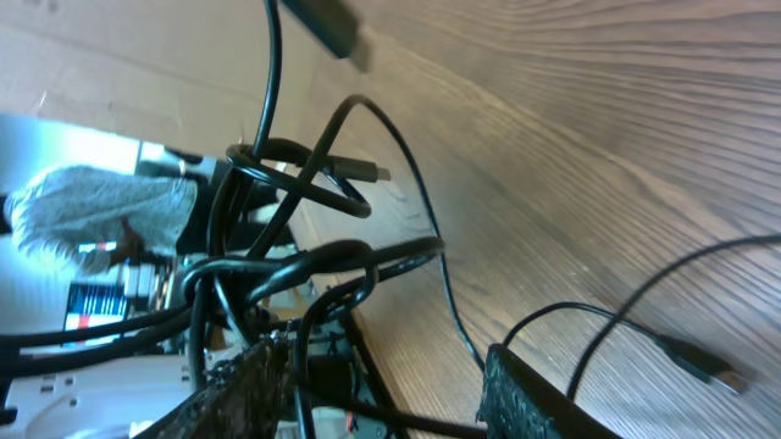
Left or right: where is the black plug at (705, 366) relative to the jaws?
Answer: right
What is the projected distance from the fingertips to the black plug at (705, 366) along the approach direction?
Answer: 10.8 centimetres
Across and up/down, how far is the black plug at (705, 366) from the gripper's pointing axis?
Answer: 19.2 centimetres to the right; 11.0 centimetres down
